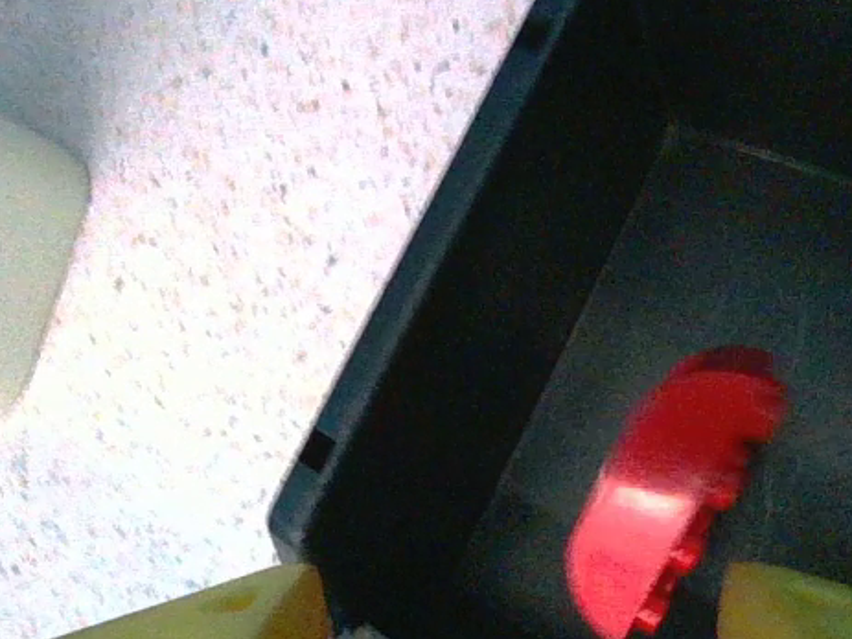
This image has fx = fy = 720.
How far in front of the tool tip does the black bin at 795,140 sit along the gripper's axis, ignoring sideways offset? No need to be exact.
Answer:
approx. 11 cm
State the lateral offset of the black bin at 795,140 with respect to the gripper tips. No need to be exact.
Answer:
right: 7 cm
